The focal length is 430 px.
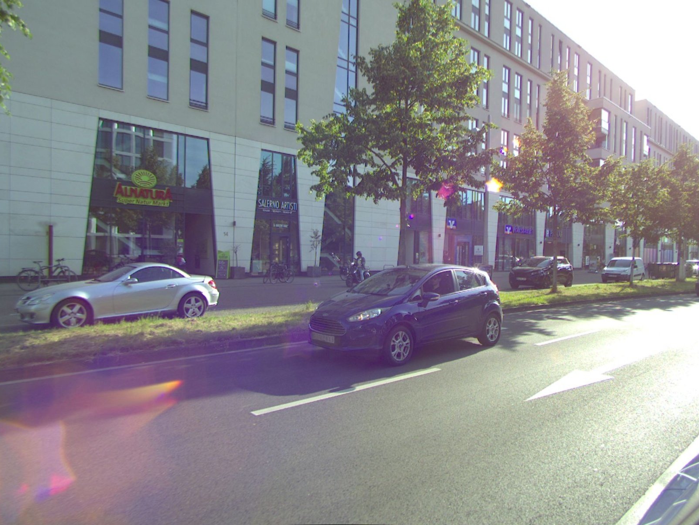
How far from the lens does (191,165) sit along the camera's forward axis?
21.5 metres

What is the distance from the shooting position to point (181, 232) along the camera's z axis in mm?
21158

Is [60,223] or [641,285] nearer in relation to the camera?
[60,223]

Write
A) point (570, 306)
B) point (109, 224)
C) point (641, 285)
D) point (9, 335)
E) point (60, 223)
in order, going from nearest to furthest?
point (9, 335), point (570, 306), point (60, 223), point (109, 224), point (641, 285)

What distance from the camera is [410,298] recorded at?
663cm

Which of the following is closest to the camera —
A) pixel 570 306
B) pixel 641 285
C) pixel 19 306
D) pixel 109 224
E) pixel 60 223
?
pixel 19 306

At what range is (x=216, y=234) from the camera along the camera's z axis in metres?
22.2

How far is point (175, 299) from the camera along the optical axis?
978cm

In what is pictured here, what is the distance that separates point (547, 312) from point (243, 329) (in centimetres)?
941

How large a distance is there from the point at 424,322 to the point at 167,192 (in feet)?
57.5

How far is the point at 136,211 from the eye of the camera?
22.7 metres

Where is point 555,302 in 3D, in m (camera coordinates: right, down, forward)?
(7.13, 1.35, 15.20)

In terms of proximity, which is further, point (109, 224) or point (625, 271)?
point (625, 271)

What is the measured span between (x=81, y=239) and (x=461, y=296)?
1727 centimetres

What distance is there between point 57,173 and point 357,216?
16.6 meters

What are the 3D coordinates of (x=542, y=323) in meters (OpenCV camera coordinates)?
(4.70, 1.43, 10.64)

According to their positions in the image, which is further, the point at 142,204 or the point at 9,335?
the point at 142,204

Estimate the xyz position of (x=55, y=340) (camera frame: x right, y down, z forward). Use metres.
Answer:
(-4.60, 1.17, 6.72)

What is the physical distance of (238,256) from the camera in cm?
2301

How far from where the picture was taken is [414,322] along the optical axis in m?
6.77

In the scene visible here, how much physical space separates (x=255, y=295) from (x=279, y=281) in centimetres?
596

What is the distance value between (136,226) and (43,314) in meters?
15.8

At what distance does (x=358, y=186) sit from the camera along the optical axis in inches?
440
